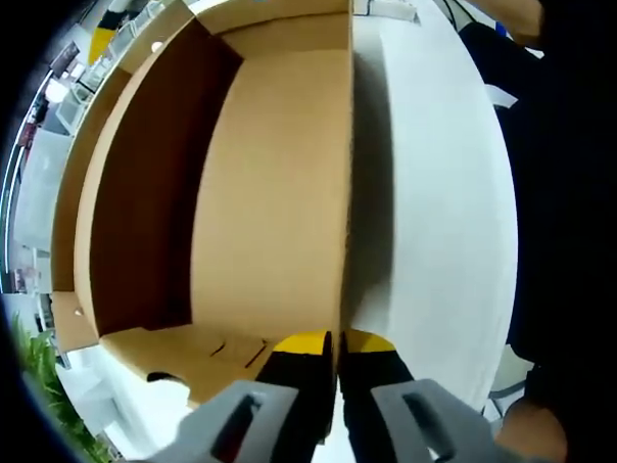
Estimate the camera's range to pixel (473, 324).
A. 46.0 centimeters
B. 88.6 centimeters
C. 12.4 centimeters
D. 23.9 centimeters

C

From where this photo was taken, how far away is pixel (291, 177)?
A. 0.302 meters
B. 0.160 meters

B

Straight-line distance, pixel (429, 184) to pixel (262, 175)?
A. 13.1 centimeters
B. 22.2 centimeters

A

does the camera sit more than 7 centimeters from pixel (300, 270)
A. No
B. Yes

B

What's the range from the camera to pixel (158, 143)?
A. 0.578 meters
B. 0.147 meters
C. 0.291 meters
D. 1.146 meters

B

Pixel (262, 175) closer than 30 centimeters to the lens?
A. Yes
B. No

A

